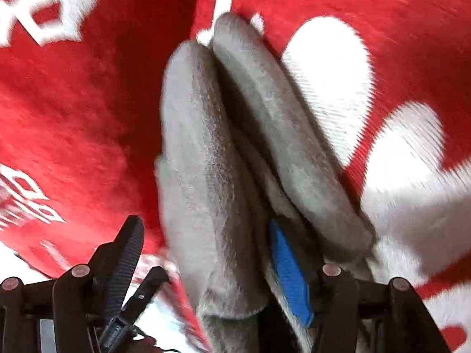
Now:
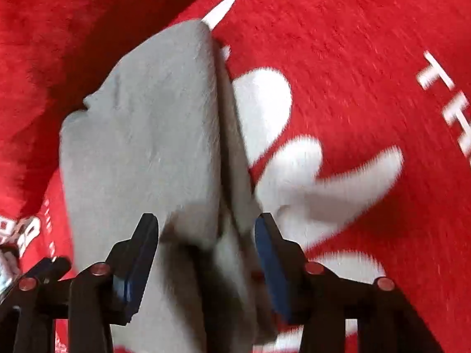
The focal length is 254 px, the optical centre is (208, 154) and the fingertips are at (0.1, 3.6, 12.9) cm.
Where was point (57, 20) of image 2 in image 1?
[78, 83]
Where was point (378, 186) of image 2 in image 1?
out of view
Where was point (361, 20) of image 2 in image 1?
out of view
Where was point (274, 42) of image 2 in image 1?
out of view
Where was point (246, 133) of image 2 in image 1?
[325, 119]
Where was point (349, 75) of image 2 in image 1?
out of view
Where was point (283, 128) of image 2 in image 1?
[370, 94]
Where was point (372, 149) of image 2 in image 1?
out of view
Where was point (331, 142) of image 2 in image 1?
[445, 95]
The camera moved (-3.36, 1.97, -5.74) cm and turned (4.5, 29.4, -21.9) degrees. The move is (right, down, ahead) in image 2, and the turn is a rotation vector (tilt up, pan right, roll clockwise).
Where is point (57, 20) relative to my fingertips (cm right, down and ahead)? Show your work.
In image 1: (78, 83)
Lens distortion: too large to triangulate
Depth: about 20.9 cm
Right of the camera: about -16.2 cm
Down from the camera: about -14.3 cm
Offset = (right, down, depth) - fingertips = (-16.2, -14.3, 20.9) - (0.1, 3.6, 12.9) = (-16.3, -17.9, 8.0) cm
If I closed now, would that point be between the fingertips? no
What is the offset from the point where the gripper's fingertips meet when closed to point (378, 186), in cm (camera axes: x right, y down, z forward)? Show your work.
In image 1: out of view, so can't triangulate
Depth: about 13.3 cm
Right of the camera: about 10.7 cm
Down from the camera: about 2.0 cm
Offset = (right, down, depth) - fingertips = (10.7, 2.0, 13.3) - (0.1, 3.6, 12.9) = (10.6, -1.6, 0.4) cm
If I closed now, would that point be between the fingertips? no
